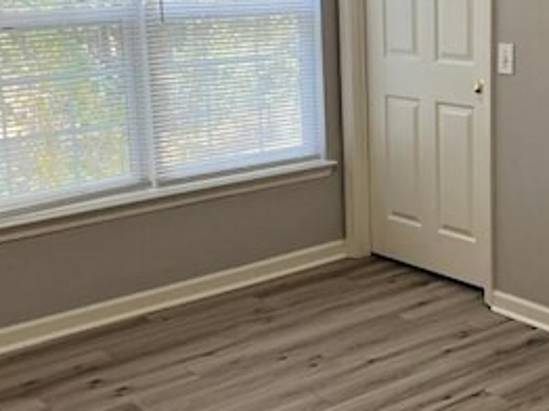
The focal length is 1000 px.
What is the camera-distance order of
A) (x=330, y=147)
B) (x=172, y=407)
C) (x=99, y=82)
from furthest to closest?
1. (x=330, y=147)
2. (x=99, y=82)
3. (x=172, y=407)

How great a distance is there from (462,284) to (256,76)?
1.30 m

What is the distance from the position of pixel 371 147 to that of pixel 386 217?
0.34 metres

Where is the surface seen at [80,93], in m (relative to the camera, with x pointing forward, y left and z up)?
(3.98, 0.76, 0.44)

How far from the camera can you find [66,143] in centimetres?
399

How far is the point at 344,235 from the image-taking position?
4869 mm

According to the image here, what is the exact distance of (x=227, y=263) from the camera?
14.8ft

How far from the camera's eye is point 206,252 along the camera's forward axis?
175 inches

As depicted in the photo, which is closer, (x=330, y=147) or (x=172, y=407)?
(x=172, y=407)

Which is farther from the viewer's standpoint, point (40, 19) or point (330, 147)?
point (330, 147)

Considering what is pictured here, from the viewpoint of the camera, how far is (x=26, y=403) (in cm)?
352

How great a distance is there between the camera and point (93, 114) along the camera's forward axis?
13.3ft

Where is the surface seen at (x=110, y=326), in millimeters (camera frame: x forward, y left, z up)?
(4174, 664, -488)

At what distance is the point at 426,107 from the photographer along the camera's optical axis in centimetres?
436

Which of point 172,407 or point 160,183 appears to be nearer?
point 172,407

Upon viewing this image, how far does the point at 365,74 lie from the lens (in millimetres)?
4648

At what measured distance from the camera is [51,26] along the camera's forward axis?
152 inches

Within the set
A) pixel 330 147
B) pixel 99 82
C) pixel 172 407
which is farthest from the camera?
pixel 330 147

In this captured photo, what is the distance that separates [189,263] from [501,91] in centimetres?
154

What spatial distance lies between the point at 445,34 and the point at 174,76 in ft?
3.80

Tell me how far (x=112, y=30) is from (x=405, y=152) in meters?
1.42

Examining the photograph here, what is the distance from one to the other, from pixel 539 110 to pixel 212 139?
1.45m

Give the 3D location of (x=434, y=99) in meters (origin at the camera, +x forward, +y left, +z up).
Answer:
(4.31, -0.70, 0.46)
